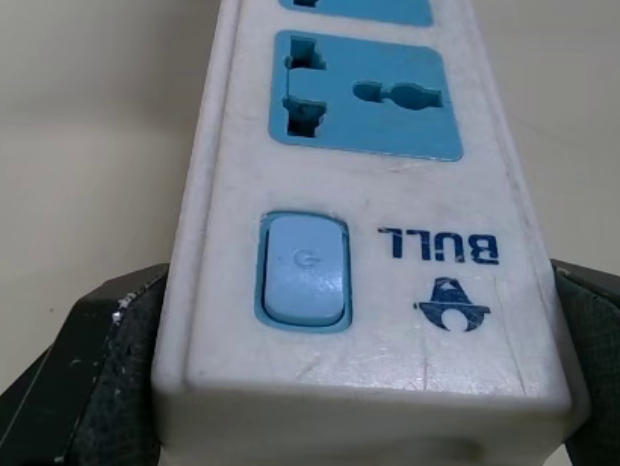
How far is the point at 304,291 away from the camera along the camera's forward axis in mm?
81

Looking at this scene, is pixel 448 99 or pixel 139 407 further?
pixel 448 99

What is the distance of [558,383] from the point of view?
0.253ft

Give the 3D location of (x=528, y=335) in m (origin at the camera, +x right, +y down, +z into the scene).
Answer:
(0.030, 0.014, 0.082)

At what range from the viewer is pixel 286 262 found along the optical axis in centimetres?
8.4

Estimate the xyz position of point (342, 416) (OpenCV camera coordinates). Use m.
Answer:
(0.004, 0.023, 0.074)

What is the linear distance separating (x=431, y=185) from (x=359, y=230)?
0.054 ft

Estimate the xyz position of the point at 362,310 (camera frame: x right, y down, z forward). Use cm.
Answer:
(0.7, 1.1, 8.1)

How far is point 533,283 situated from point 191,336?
0.049 meters

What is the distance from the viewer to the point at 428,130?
106 millimetres

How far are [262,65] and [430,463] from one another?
7.6 centimetres

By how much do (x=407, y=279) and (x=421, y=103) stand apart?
0.148 ft

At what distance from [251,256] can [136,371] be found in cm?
2.2

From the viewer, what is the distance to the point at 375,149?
0.101m

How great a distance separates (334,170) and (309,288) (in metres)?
0.024

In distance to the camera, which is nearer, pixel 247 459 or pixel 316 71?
pixel 247 459

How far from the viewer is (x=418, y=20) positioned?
5.19 inches

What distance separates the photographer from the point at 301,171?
3.78 inches

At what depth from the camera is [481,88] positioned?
0.118m

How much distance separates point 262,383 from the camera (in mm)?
71
